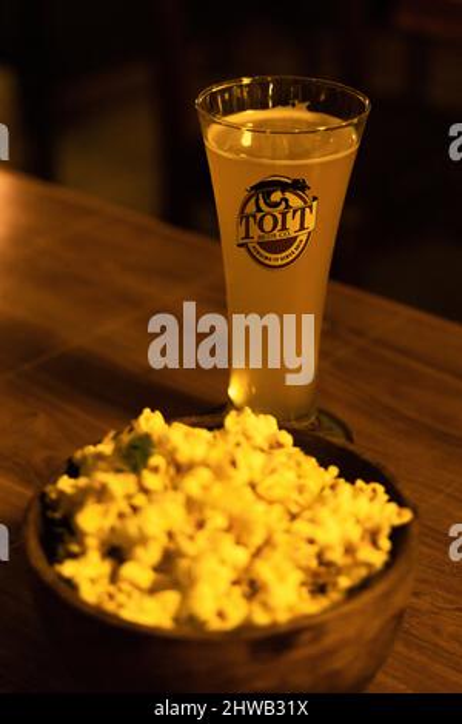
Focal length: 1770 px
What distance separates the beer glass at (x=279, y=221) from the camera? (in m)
approx. 0.88 m
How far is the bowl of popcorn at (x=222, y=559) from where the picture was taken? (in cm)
approx. 70 cm
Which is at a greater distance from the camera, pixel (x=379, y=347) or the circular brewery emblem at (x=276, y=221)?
pixel (x=379, y=347)
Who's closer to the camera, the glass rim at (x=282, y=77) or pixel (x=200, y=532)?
pixel (x=200, y=532)
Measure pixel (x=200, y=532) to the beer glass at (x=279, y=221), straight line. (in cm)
approx. 22 cm
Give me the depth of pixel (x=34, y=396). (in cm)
approx. 98 cm
